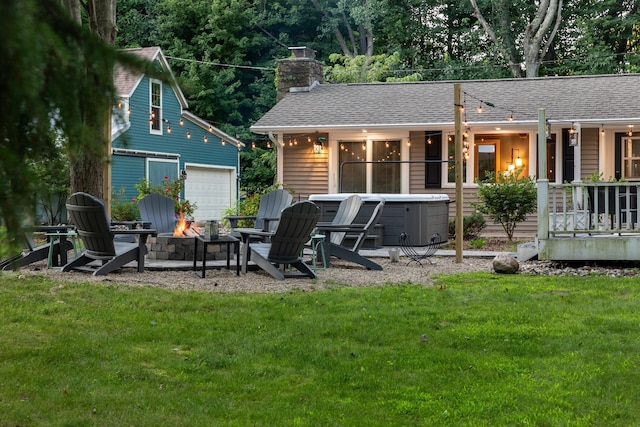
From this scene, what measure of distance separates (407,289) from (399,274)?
183cm

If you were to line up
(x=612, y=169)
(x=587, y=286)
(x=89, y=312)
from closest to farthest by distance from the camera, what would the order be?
(x=89, y=312) < (x=587, y=286) < (x=612, y=169)

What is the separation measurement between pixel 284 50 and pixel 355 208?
2204cm

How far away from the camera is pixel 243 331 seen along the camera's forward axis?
5.93m

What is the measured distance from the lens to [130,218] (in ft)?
56.7

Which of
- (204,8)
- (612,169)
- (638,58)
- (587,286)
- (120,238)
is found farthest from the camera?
(204,8)

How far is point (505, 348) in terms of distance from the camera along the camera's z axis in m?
5.46

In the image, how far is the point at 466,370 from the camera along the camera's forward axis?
488cm

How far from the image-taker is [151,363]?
4.98 metres

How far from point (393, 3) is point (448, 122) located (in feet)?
53.1

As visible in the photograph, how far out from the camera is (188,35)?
106 feet

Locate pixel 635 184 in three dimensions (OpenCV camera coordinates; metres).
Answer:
(4.21, -0.39, 10.29)

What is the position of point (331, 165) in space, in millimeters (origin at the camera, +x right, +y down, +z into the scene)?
(270, -1125, 18094)

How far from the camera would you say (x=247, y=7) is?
107 ft

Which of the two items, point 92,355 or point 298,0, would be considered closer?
point 92,355

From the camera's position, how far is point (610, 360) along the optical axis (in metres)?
5.09

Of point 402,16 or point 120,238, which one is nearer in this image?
point 120,238

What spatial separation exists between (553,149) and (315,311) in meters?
11.4

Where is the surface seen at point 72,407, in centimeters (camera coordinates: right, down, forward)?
(-130, 102, 405)

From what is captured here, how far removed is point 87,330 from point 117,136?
4.06m

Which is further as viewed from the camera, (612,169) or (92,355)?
(612,169)

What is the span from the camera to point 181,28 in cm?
3177

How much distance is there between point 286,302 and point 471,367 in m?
2.65
